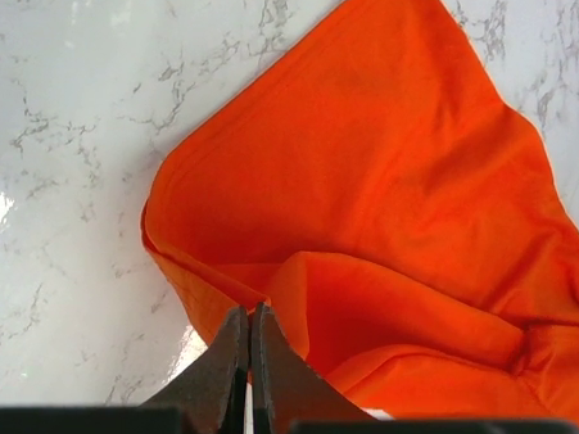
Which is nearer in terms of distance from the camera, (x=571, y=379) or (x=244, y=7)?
(x=244, y=7)

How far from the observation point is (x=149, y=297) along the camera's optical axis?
307 millimetres

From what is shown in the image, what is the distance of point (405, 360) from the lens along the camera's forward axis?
0.380 m

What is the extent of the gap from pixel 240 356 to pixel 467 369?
0.355 m

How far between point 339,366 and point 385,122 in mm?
184

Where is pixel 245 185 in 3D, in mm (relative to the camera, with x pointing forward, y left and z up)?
(336, 29, 20)

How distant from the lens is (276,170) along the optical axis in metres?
0.344

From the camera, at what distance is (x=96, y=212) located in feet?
0.968

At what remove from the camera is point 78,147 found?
0.291 metres

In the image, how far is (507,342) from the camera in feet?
1.400

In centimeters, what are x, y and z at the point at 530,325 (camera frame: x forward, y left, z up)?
(43.5, -20.6, -9.3)

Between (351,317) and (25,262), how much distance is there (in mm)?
230

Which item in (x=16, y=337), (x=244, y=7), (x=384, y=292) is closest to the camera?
(x=16, y=337)

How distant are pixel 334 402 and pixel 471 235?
0.369 m

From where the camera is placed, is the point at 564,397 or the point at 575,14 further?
the point at 575,14

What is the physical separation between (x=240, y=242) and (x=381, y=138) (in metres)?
0.131

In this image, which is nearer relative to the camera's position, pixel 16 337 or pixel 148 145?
pixel 16 337

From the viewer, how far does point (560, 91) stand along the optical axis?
471mm

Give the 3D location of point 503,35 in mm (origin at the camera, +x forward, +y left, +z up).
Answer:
(442, -178, 151)

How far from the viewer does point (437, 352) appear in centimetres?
39.9

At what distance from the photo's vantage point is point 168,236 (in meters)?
0.312

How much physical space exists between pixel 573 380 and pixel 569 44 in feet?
0.984

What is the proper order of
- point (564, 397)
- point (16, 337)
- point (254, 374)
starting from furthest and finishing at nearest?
point (564, 397) > point (16, 337) > point (254, 374)
